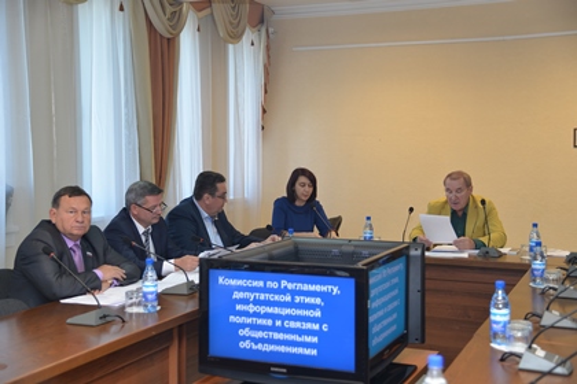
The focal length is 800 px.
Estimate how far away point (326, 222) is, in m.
5.346
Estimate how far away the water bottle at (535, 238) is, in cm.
473.9
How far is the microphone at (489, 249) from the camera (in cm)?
493.8
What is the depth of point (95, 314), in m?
3.027
